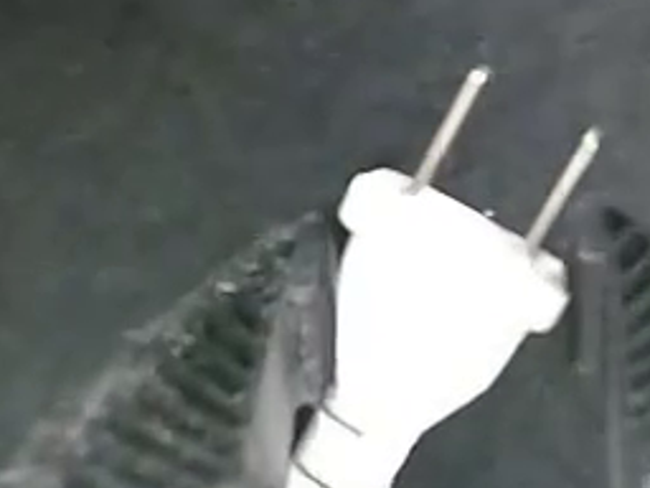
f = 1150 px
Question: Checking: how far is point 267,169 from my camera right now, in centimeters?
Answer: 12.3 centimeters

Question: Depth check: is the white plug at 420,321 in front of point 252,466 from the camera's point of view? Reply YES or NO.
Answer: NO

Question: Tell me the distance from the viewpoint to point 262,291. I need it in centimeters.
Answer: 11.4 centimeters

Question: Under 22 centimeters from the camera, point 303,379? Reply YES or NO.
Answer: YES

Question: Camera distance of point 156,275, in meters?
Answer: 0.123 meters

